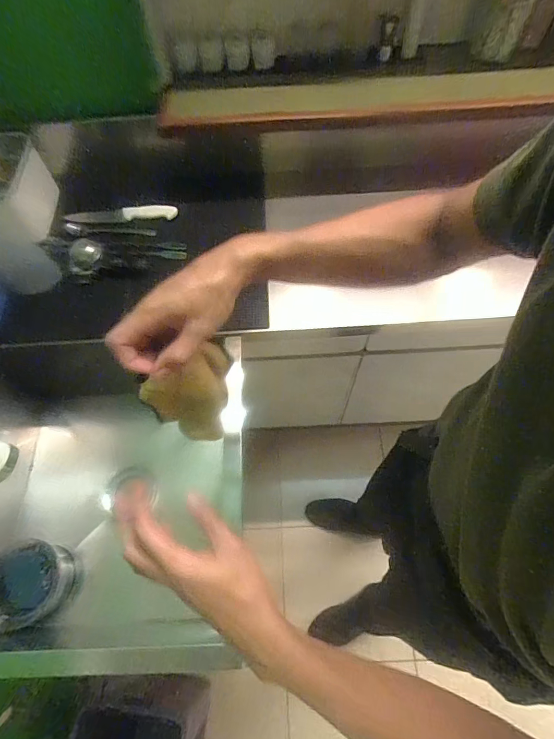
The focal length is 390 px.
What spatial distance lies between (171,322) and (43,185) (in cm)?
76.5

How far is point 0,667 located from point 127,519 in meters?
0.350

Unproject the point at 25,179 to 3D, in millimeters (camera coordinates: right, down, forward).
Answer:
(-537, -405, 834)

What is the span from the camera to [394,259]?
1.362 feet

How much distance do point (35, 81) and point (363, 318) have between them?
2.714 feet

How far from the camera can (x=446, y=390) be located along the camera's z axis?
1.219m

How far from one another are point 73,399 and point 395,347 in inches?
33.00

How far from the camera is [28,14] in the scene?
0.696 m

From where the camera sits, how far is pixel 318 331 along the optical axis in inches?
30.76

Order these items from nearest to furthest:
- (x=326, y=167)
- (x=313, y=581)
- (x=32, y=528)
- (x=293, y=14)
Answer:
(x=293, y=14)
(x=326, y=167)
(x=32, y=528)
(x=313, y=581)

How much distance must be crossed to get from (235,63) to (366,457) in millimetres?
1383

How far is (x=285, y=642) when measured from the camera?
0.328 metres

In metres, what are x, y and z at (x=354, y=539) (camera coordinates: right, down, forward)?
(0.281, 0.615, 1.417)

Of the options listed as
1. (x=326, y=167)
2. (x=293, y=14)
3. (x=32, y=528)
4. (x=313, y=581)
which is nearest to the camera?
(x=293, y=14)

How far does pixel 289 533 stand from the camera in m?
1.415

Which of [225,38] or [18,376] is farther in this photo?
[18,376]

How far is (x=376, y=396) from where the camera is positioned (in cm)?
132.5

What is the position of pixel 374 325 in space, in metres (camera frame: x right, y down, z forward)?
(0.192, -0.086, 0.772)

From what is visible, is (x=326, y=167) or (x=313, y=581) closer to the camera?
(x=326, y=167)

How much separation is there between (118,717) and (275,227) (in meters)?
1.382

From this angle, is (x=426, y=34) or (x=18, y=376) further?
(x=18, y=376)

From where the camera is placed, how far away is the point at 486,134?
0.791 m

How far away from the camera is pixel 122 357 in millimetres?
361
